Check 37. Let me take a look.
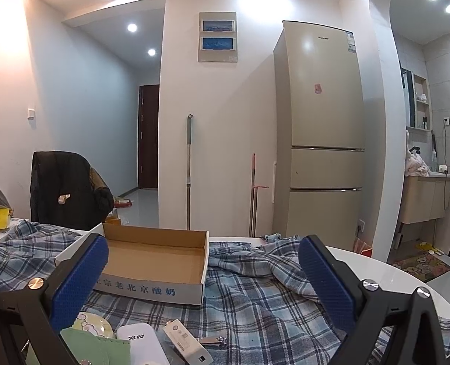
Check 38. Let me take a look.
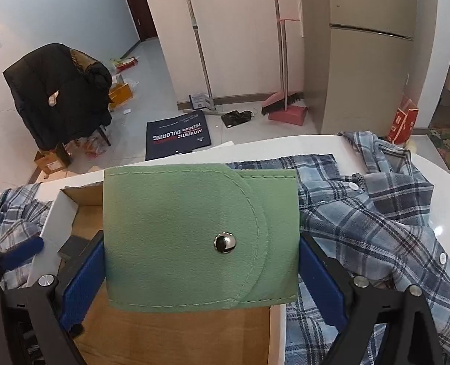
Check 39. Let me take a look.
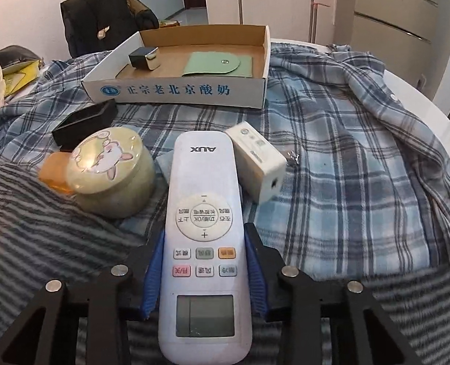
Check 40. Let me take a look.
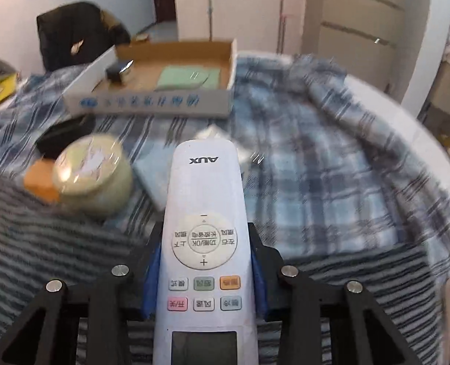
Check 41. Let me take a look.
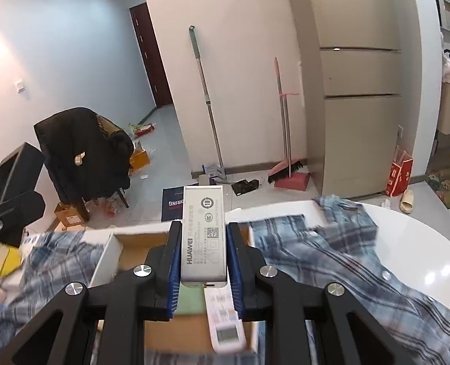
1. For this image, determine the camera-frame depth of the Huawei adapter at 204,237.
Approx. 0.10 m
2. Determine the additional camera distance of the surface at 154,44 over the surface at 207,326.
Approx. 3.24 m
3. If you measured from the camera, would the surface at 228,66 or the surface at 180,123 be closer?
The surface at 228,66
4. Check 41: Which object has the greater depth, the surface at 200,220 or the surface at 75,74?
The surface at 75,74
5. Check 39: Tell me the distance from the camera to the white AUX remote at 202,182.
Approx. 0.13 m
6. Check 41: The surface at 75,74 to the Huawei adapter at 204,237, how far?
Approx. 2.79 m
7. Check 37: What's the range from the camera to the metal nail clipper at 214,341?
Approx. 0.22 m
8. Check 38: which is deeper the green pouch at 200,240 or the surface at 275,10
The surface at 275,10
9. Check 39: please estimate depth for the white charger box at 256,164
Approx. 0.15 m
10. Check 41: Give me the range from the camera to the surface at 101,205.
Approx. 1.76 m
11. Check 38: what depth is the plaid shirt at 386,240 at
Approx. 0.16 m
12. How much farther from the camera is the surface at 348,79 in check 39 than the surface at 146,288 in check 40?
0.16 m
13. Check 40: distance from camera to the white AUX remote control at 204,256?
Approx. 0.09 m
